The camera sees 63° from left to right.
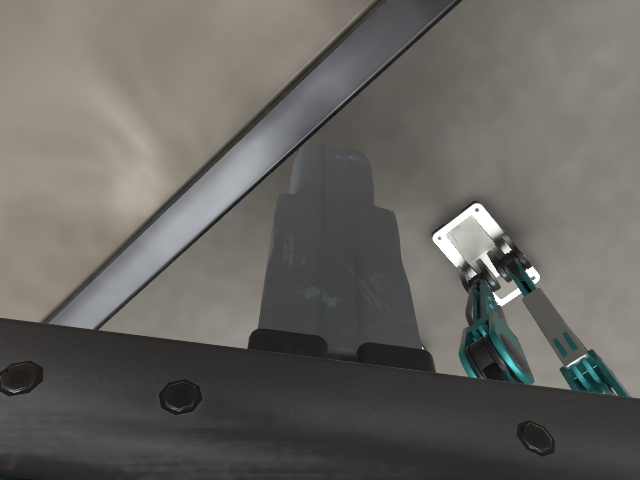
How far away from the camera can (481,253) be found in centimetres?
99.4

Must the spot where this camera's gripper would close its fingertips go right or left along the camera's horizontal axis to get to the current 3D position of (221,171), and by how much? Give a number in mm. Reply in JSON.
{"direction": "left", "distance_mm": 35}

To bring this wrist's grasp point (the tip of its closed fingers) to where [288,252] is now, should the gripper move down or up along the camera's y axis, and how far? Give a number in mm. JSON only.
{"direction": "down", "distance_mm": 17}

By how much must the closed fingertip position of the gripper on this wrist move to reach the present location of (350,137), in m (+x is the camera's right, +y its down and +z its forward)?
(0.056, -0.180, 0.840)

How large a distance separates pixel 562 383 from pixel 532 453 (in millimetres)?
1206

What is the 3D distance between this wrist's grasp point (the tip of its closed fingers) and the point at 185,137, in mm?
44

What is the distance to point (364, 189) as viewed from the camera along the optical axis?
0.128 metres

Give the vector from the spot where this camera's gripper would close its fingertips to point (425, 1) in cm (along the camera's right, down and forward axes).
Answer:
(2.9, -5.5, 0.2)

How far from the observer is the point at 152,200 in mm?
162

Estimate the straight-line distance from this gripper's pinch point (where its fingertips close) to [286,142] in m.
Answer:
0.029

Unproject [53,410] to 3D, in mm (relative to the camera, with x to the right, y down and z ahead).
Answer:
(-29, 18, 56)

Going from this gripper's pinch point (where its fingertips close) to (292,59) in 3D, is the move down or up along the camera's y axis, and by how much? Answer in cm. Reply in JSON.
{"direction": "up", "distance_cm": 3.5}

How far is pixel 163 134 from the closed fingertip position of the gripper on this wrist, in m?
0.051

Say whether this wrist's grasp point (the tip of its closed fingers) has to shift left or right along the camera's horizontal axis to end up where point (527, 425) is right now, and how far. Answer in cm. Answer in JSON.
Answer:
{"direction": "right", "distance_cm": 2.4}

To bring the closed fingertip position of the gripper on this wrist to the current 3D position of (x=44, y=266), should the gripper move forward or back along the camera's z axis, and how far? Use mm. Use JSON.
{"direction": "forward", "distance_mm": 21}

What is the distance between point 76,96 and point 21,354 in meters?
0.114

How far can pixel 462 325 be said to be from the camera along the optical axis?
1.102m

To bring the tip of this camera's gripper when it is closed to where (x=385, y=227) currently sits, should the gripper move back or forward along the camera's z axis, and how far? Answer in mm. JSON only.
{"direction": "back", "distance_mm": 38}

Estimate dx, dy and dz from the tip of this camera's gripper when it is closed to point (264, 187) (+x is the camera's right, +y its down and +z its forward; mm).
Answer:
(-112, -90, 889)

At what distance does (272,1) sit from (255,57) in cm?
1.5
